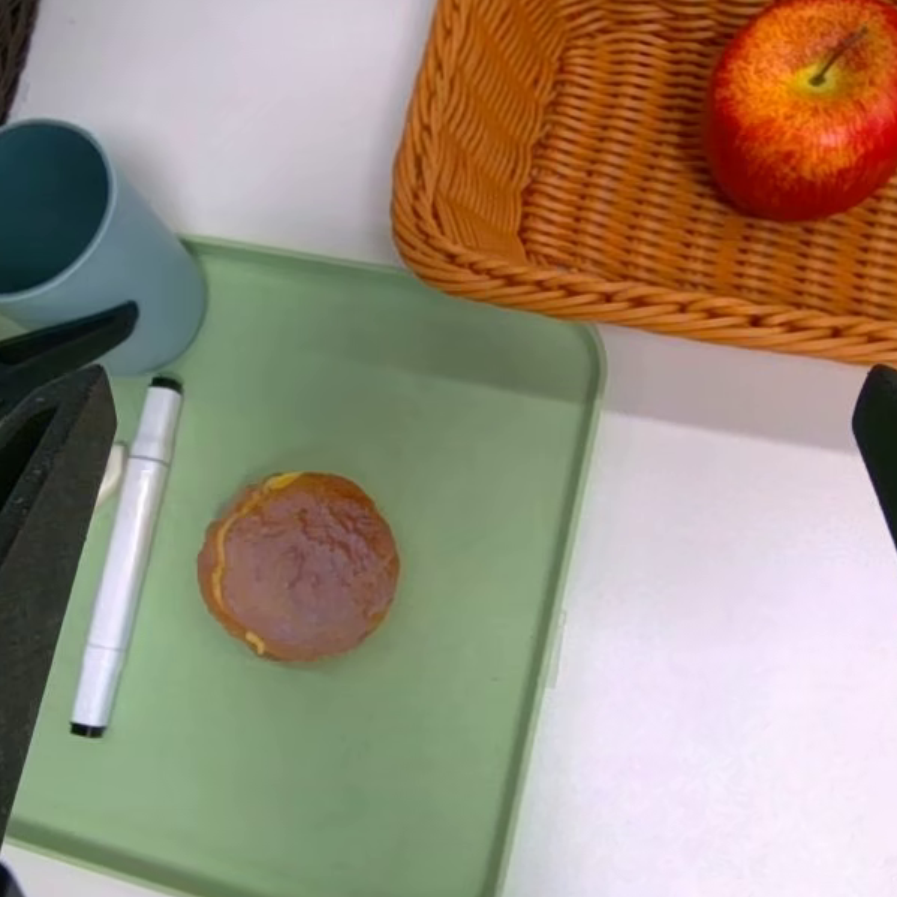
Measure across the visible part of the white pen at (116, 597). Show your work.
True size: about 15.4 cm
Endpoints: (84, 736), (168, 377)
Apparent size = sqrt((168 - 84)^2 + (736 - 377)^2) = 369 px
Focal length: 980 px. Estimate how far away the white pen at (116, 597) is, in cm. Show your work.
Distance = focal length * true size / apparent size = 980 * 15.4 / 369 = 40.9 cm
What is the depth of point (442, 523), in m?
0.407
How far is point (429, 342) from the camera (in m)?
0.428
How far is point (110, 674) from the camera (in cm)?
40.1
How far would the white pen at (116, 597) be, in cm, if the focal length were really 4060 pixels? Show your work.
Distance = focal length * true size / apparent size = 4060 * 15.4 / 369 = 169.4 cm
